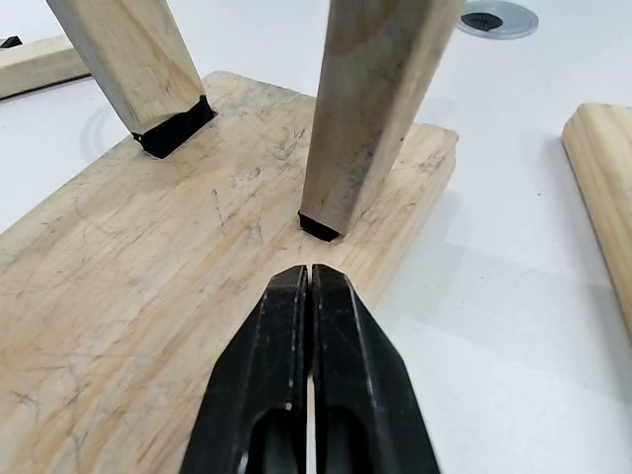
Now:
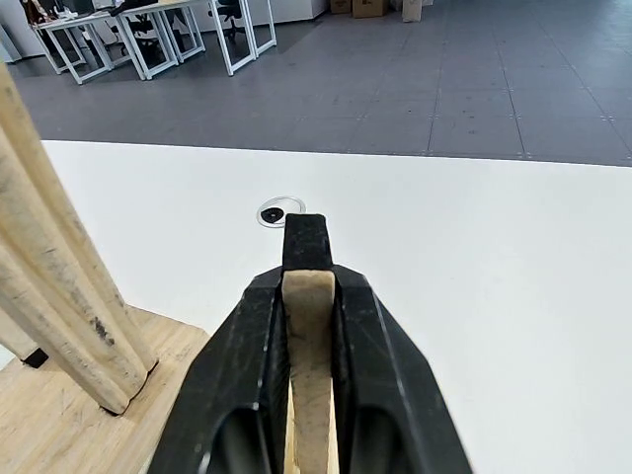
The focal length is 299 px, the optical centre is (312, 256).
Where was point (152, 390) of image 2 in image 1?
[388, 210]
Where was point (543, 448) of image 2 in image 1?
out of view
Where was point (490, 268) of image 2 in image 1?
out of view
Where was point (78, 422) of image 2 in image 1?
[257, 239]
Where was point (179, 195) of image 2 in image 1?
out of view
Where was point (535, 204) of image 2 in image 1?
out of view
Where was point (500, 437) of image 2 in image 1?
out of view
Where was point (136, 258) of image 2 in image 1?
[269, 53]
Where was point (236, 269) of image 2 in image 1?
[442, 82]
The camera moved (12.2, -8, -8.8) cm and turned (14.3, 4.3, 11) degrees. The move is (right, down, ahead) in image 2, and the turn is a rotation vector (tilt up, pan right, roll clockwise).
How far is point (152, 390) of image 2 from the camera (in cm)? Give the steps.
Match in image 1: (388, 210)
Lens distortion: small
With the camera's turn undone = (388, 210) rotated by (-14.3, -4.3, -11) degrees = (361, 274)
Disparity in x = 361 - 152 = 209 px
Pixels from centre = 361 - 312 = 49 px
Depth = (focal length × move right - pixels from centre × move ahead) / disparity = (299 × 12.2 - 49 × (-8.8)) / 209 = (3647.8 - (-431.2)) / 209 = 4079 / 209 = 19.5 cm
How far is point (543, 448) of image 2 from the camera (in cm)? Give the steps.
Match in image 1: out of view, so can't triangulate
Estimated depth ≈ 16.8 cm
